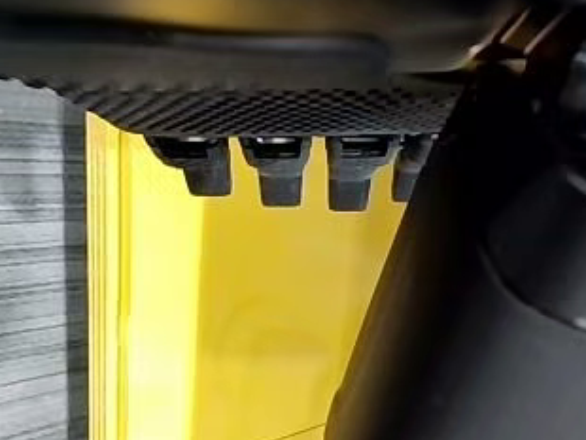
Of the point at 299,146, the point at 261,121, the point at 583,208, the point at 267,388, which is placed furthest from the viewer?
the point at 267,388

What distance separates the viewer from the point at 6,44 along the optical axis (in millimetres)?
54

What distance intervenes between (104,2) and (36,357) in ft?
2.211

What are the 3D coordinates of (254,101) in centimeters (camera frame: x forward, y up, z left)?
(8.6, 1.8, 0.6)

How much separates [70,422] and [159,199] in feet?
1.219

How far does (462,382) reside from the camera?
5.5cm

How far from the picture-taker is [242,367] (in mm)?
551

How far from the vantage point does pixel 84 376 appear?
0.679m

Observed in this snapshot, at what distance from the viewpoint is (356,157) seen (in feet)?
0.476

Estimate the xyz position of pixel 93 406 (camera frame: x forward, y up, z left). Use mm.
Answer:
(481, -157, 166)

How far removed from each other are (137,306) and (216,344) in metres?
0.089

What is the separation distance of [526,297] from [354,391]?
0.028 meters

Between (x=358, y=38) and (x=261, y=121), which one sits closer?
(x=358, y=38)

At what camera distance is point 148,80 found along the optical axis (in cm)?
6.1

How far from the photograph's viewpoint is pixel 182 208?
47.6 cm

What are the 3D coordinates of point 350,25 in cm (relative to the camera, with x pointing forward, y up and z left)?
(5.0, 1.7, -0.5)

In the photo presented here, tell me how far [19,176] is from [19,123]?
0.173 ft

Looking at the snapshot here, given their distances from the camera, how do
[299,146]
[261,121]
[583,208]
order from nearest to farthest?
[583,208] < [261,121] < [299,146]

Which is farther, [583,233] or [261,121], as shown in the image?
[261,121]

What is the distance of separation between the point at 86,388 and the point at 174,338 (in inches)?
9.95

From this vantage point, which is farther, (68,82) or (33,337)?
(33,337)

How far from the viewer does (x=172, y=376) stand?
1.657 ft

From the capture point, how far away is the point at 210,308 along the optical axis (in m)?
0.513
